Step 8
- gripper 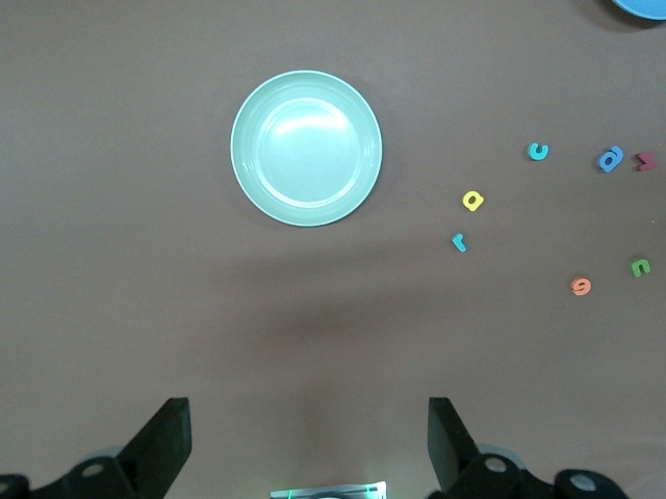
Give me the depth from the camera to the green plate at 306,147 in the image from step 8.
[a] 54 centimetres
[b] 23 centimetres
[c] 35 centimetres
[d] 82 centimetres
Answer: [a]
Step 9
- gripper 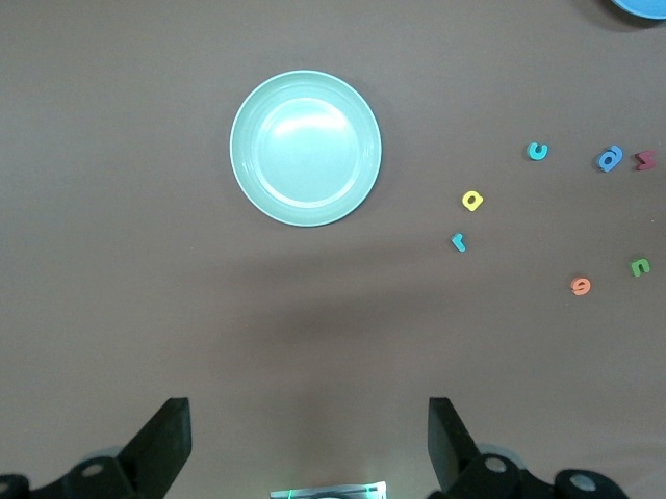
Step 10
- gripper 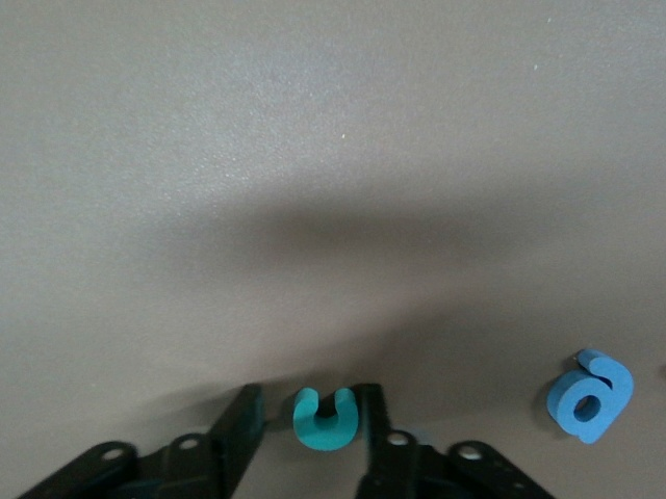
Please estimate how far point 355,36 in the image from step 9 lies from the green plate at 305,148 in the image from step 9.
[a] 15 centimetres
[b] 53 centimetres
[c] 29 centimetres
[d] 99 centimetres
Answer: [a]
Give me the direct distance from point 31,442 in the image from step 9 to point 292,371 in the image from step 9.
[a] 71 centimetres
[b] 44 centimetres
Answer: [b]
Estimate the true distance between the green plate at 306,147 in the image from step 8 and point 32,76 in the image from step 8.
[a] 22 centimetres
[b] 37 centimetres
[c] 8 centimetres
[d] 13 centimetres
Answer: [b]
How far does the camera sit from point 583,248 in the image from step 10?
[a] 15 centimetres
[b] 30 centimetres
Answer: [a]
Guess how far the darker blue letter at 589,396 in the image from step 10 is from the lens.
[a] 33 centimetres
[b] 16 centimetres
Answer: [b]
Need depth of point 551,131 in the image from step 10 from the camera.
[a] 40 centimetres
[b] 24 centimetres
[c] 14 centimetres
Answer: [c]
